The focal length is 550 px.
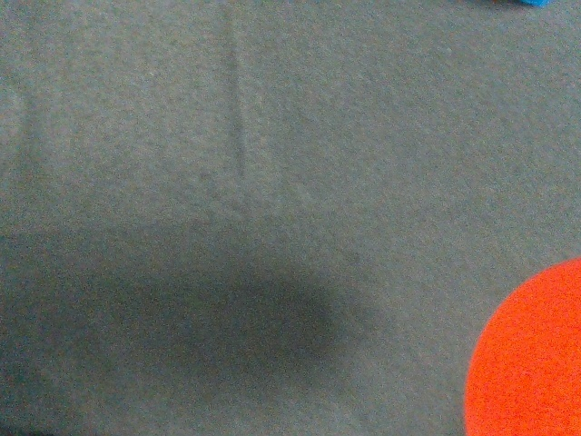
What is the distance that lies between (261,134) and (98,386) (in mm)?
122

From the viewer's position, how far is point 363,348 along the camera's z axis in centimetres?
22.5

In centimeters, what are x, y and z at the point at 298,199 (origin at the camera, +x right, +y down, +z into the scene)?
(0.3, -0.8, 22.5)

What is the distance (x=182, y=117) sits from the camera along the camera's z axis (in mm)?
226

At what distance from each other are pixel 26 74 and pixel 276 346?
150mm

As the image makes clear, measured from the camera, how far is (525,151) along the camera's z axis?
0.733 ft

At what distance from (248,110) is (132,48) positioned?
0.053 meters

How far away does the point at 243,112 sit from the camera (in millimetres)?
226

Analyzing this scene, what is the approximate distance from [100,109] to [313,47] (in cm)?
9.0

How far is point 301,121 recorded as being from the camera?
0.225m

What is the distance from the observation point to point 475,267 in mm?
224

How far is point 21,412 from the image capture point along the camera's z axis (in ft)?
0.747

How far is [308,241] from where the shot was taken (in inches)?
8.87

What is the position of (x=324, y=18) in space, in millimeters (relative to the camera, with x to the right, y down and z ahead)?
(13, -81, 225)

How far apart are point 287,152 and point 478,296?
0.097 metres

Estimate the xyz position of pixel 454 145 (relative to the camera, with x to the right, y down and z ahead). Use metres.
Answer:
(0.066, -0.030, 0.224)

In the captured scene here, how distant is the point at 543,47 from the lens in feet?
0.732

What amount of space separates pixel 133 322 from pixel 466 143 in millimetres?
153
